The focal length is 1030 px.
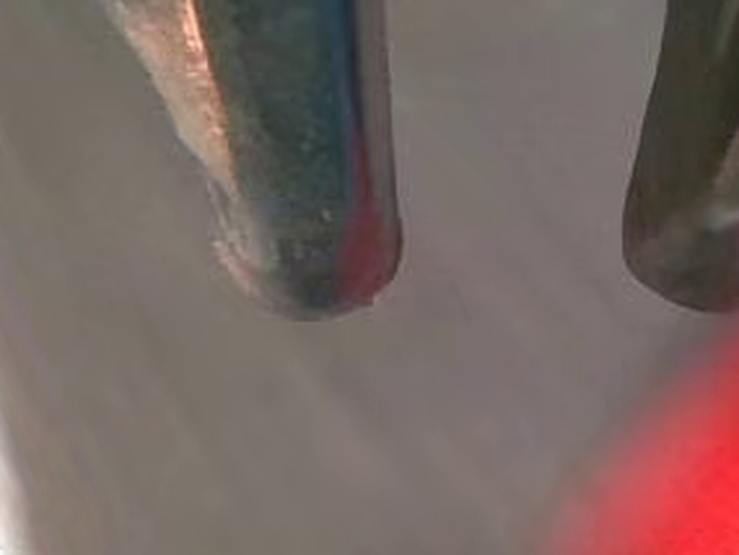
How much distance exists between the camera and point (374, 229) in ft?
0.261

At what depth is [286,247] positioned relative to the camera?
0.078 m

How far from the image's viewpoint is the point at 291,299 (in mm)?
85

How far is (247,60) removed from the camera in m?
0.062
